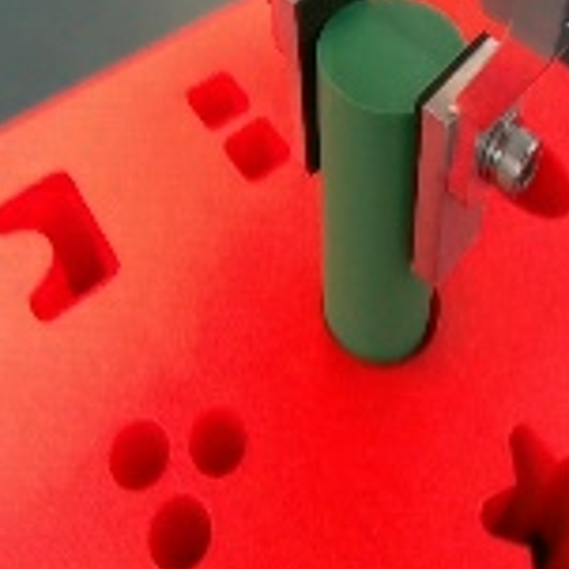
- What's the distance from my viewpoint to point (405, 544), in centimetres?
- Close to 13.9 centimetres.
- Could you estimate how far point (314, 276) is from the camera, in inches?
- It's roughly 7.0 inches from the lens.
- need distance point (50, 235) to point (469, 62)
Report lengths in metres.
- Straight line: 0.152 metres.
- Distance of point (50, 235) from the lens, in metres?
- Roughly 0.211 metres.
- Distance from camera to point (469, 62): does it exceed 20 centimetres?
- No
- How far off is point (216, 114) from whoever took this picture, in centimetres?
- The camera is 22.9 centimetres from point (216, 114).
